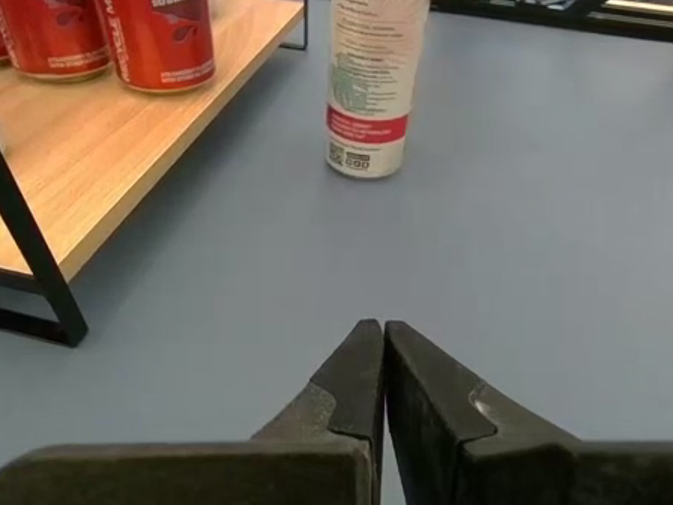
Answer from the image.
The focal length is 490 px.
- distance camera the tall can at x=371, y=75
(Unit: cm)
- 29.2 centimeters.
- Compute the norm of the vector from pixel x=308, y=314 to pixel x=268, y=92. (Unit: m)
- I get 0.267 meters.
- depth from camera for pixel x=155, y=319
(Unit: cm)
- The camera is 24.3 centimeters from pixel x=155, y=319.
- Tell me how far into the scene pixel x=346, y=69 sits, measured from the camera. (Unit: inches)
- I'd say 11.7 inches.
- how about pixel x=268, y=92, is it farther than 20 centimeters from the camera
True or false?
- true
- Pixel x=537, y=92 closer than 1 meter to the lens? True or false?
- true
